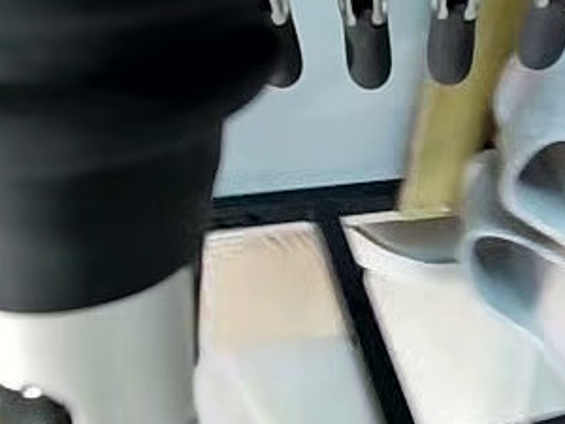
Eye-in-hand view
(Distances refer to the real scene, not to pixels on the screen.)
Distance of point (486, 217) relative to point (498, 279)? 0.051 m.
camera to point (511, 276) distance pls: 0.422 m.
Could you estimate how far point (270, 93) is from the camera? 0.429 m.
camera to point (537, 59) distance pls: 0.170 m.
